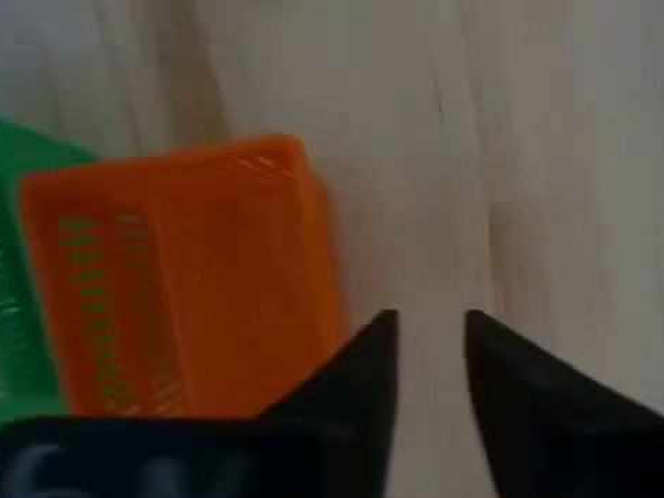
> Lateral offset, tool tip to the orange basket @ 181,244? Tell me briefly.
Estimate: 0.111 m to the left.
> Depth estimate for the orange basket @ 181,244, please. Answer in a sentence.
Its depth is about 0.209 m.
